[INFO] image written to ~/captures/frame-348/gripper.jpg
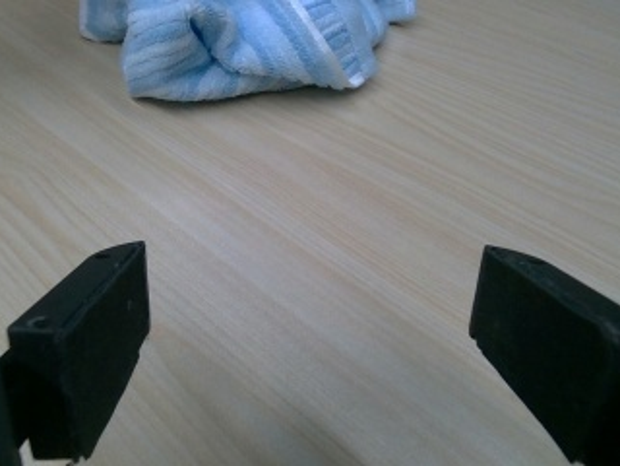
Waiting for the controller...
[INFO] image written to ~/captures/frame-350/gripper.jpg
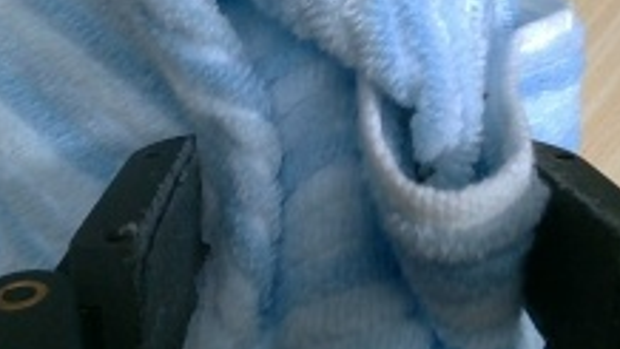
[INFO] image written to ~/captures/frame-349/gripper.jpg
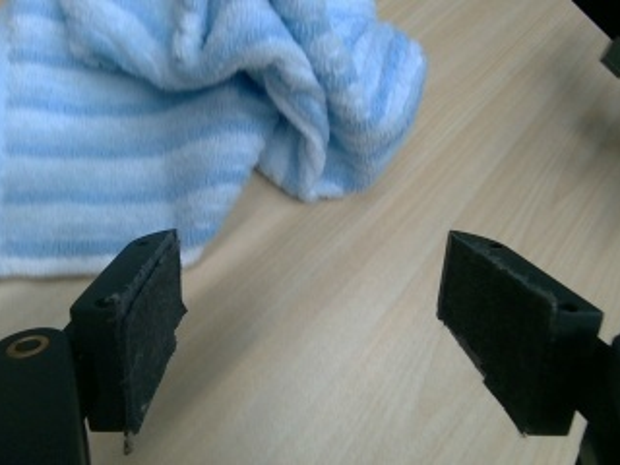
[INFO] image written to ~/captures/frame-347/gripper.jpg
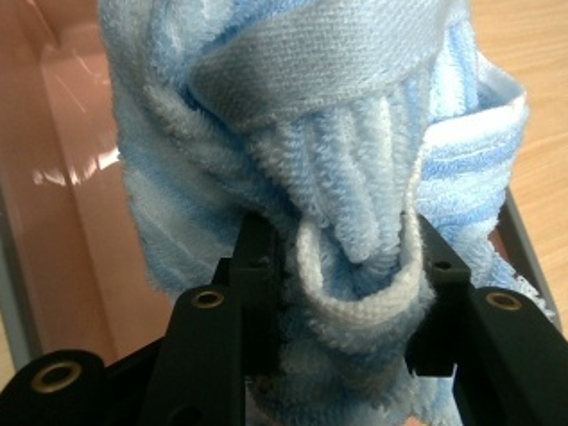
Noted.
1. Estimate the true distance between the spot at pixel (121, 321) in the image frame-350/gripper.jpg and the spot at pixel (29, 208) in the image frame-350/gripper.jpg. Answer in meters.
around 0.040 metres
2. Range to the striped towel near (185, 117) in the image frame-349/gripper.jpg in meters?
around 0.153 metres
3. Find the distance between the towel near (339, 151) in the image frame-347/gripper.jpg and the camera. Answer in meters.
around 0.075 metres
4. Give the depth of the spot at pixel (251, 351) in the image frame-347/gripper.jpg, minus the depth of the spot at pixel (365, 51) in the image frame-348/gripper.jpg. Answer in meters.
-0.178 metres
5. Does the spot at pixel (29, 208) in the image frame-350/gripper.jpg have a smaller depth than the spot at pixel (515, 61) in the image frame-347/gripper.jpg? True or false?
true
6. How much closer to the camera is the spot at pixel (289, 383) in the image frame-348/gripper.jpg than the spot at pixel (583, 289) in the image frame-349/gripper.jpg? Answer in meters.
0.092 metres
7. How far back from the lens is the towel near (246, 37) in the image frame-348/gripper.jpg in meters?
around 0.223 metres
